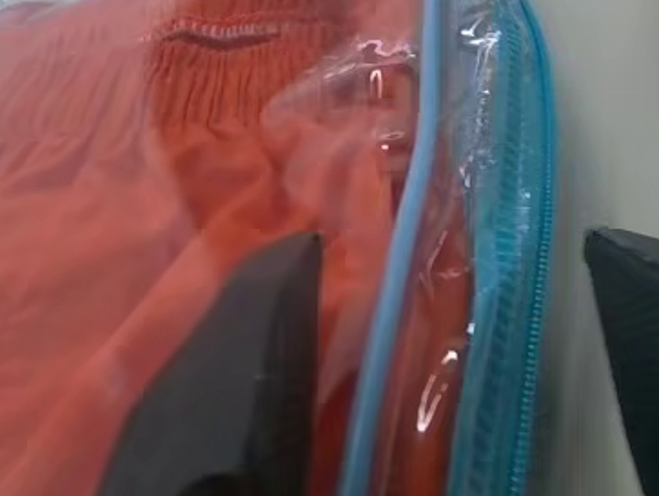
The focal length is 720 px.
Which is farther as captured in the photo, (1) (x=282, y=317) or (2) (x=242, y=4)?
(2) (x=242, y=4)

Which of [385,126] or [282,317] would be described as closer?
[282,317]

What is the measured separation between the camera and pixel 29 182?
16.3 centimetres

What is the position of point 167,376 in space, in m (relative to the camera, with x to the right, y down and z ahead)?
(-0.015, 0.012, 0.068)

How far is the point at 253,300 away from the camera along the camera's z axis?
2.96 inches

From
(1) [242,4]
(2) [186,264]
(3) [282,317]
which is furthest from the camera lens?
(1) [242,4]

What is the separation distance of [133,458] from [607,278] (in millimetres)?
58

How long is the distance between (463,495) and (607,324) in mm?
28

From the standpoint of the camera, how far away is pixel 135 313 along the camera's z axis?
0.406ft

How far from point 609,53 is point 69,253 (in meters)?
0.123

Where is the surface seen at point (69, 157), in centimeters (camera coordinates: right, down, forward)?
(-5.8, -2.0, 16.3)

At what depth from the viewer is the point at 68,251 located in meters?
0.145

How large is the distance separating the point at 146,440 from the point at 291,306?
2.1 cm

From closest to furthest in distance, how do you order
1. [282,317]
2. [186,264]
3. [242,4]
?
1. [282,317]
2. [186,264]
3. [242,4]

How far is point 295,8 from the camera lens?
6.44 inches

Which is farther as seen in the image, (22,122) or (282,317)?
(22,122)

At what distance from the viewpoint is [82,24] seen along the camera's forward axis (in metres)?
0.194

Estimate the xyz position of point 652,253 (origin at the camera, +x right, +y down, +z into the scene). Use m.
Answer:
(0.038, 0.001, 0.082)

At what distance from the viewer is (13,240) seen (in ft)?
0.506

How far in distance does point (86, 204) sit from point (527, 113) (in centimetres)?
9.0

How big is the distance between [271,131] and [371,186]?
3.4cm

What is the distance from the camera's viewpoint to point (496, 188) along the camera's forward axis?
112 millimetres

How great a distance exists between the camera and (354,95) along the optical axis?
13.9 centimetres
